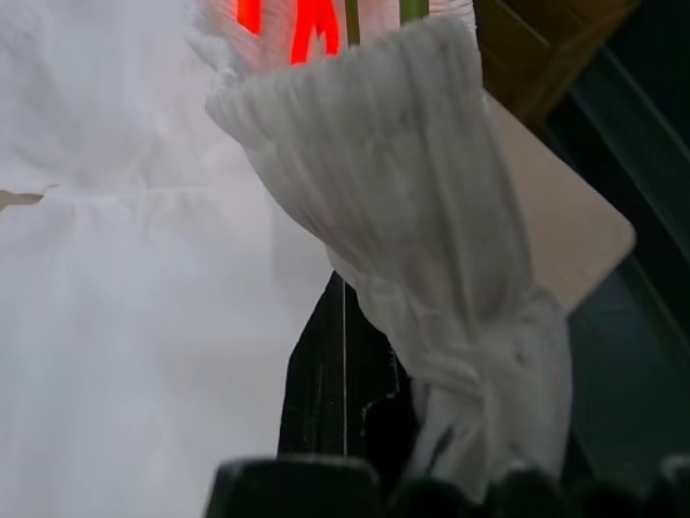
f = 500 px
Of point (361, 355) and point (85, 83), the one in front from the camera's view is point (361, 355).
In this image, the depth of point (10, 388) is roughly 23.1 centimeters.
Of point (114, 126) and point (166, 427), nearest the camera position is point (166, 427).
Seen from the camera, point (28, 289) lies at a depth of 24.9 centimeters.
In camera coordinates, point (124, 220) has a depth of 26.6 centimeters.
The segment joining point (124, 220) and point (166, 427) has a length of 11.1 centimeters.
